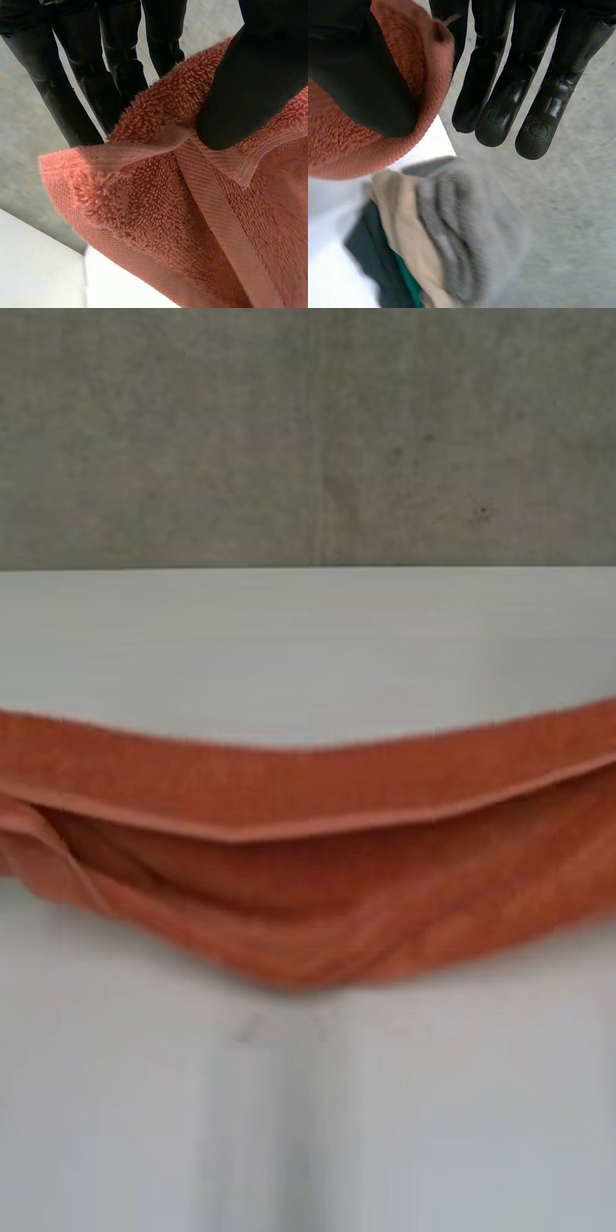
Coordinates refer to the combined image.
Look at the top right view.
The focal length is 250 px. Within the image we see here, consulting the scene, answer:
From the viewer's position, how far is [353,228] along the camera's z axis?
1.170 ft

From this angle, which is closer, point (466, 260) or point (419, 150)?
point (466, 260)

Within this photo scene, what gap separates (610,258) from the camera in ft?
2.235

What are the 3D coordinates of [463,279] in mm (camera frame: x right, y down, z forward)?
(2, 148, 298)

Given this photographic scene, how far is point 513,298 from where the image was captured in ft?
2.690

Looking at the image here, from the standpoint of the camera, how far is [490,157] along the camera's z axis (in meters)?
0.722

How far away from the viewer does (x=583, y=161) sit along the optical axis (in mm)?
641

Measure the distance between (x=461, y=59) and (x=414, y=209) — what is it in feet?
1.625

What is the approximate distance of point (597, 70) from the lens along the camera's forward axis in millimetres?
581

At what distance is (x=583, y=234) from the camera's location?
0.689m

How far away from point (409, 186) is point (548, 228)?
0.540 m

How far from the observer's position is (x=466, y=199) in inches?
11.17

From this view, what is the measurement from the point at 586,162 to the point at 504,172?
212mm

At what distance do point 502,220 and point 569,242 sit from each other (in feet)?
1.587

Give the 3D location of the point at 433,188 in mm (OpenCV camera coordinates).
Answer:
(-34, 41, 303)

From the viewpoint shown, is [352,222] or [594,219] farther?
[594,219]

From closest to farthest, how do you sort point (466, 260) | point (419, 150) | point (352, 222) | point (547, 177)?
point (466, 260) < point (352, 222) < point (419, 150) < point (547, 177)
